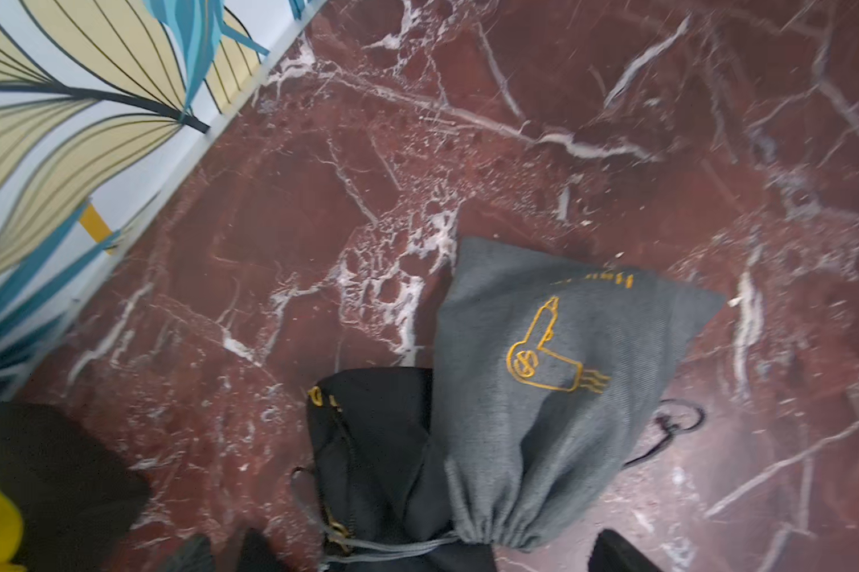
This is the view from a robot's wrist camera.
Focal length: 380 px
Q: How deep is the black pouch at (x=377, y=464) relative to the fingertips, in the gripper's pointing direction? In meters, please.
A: About 0.106 m along the axis.
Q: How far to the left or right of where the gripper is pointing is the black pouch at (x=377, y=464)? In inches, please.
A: 0.6 in to the left, approximately.
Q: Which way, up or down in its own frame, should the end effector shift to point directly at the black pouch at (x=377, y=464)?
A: Move the gripper down.
